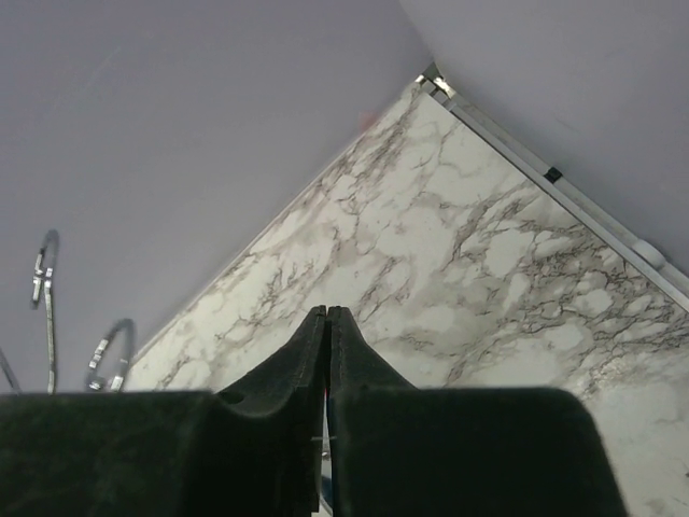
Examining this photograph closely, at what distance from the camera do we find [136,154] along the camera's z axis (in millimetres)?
490

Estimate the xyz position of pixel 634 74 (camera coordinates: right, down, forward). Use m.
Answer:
(0.172, -0.112, 0.250)

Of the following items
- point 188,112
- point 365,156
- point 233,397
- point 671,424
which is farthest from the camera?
point 365,156

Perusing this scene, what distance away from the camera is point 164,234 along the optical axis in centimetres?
58.8

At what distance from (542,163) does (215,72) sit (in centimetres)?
38.6

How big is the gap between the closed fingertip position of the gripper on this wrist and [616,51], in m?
0.241

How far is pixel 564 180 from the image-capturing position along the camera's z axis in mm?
475

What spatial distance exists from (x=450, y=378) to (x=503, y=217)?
18.2 centimetres

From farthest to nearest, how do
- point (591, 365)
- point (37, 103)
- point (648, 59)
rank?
point (37, 103), point (591, 365), point (648, 59)

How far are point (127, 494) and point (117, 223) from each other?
0.590m

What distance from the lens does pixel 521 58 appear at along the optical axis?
358 mm

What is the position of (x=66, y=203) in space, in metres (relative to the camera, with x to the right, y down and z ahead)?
(-0.332, -0.069, 0.492)

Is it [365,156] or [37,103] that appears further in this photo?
[365,156]

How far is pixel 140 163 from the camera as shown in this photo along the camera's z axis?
500 mm

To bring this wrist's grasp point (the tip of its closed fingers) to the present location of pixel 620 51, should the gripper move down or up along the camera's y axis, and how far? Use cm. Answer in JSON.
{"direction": "up", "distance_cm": 14.3}

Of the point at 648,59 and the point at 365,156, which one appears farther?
the point at 365,156

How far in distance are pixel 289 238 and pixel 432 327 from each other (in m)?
0.262

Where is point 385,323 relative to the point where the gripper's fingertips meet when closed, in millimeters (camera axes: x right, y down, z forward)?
(50, 53, 344)

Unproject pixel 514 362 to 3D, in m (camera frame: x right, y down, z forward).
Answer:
(0.161, 0.098, 0.407)

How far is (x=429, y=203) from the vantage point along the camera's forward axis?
513 millimetres

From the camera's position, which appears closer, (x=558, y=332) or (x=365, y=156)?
(x=558, y=332)

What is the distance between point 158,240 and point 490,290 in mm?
446

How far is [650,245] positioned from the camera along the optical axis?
39.6 centimetres

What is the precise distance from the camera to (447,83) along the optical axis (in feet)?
1.918

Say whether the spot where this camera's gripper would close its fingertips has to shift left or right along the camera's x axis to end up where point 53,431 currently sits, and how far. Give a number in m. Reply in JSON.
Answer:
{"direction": "left", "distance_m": 0.016}

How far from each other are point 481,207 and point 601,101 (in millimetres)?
183

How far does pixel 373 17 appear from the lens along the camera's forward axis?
503mm
